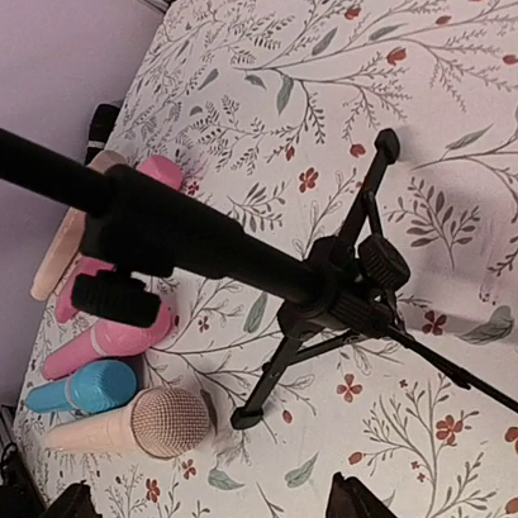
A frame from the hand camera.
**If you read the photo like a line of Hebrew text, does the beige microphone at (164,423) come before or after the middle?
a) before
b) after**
b

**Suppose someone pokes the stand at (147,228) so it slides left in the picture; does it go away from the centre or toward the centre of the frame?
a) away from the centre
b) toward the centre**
a

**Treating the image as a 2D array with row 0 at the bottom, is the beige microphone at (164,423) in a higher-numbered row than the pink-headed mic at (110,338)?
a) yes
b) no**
b

